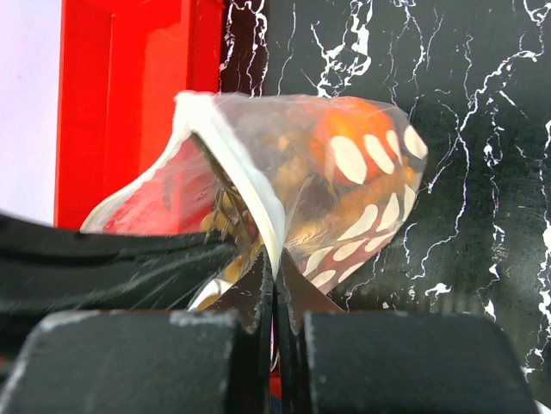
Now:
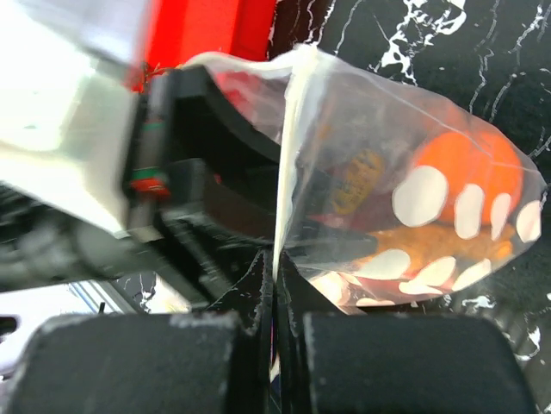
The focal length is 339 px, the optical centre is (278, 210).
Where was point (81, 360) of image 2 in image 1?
on the gripper
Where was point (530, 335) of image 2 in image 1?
[486, 309]
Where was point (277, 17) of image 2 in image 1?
[222, 83]
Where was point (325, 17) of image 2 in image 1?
[262, 77]
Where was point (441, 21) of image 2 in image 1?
[353, 66]
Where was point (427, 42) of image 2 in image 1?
[346, 83]
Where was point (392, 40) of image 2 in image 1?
[319, 86]
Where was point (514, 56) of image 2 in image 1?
[413, 83]
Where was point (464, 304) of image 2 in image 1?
[427, 295]
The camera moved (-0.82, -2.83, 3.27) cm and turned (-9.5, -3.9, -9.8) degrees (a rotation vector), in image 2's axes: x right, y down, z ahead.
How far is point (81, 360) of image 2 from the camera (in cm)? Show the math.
Match in image 1: it moves with the camera, so can't triangulate
Estimated depth ~ 3.1 cm
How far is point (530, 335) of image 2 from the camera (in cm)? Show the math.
Match in image 1: (486, 309)
Lens distortion: small
Without the rotation = (486, 309) rotated by (9.5, 3.9, 9.8) degrees = (494, 289)
Disparity in y = 289 - 335 = -46 px
Pixels from centre = 289 - 210 = 79 px
Depth = (focal length * move down - pixels from centre * move ahead) / disparity = (339 * (-2.83) - 79 * 3.27) / (-46) = (-959.37 - 258.33) / (-46) = -1217.7 / (-46) = 26.5 cm
